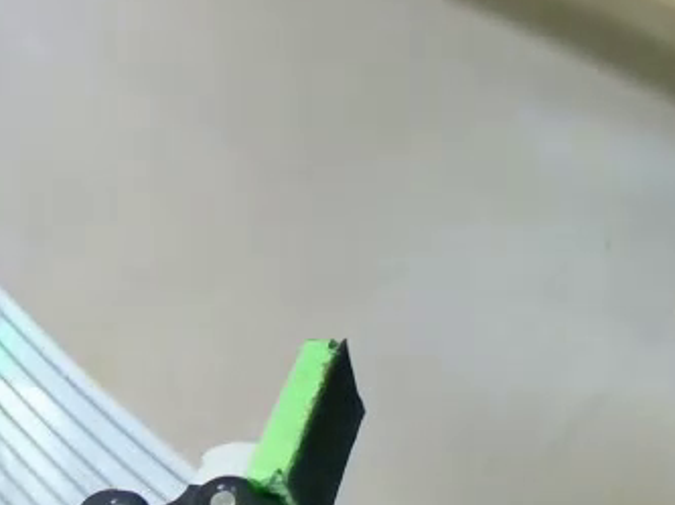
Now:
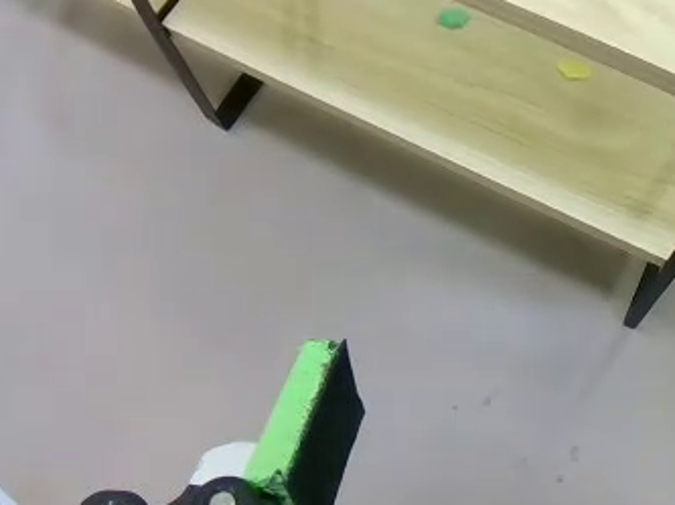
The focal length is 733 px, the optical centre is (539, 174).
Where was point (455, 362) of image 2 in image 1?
[571, 198]
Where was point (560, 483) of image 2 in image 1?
out of view
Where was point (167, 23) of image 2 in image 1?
out of view
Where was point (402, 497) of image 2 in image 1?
[506, 351]
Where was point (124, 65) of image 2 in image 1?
out of view
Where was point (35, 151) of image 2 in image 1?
out of view
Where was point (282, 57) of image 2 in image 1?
out of view
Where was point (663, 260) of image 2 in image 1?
out of view
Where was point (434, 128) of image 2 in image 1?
out of view
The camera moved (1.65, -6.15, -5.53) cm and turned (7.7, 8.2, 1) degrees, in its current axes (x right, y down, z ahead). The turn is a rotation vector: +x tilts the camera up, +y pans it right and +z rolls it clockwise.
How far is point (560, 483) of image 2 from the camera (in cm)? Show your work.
In image 1: out of view, so can't triangulate
Depth ≈ 52.4 cm
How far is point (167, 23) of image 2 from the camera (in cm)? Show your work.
In image 1: out of view, so can't triangulate
Depth ≈ 48.4 cm
